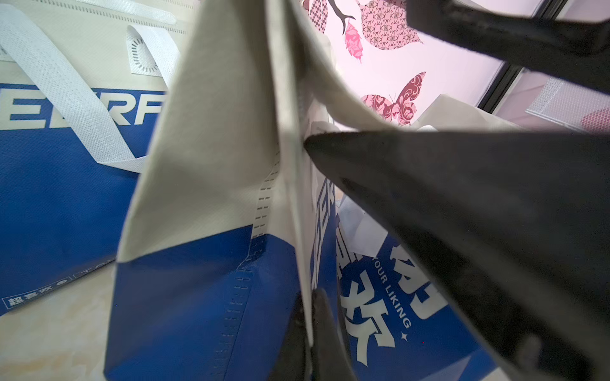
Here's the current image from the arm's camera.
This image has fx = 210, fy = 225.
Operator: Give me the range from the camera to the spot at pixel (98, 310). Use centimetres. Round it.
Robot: 22
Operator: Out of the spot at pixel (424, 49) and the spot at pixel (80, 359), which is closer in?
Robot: spot at pixel (80, 359)
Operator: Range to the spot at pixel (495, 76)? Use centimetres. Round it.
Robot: 59
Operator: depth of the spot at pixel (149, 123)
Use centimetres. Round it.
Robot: 20
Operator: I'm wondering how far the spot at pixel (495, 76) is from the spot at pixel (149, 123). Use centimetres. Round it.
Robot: 80
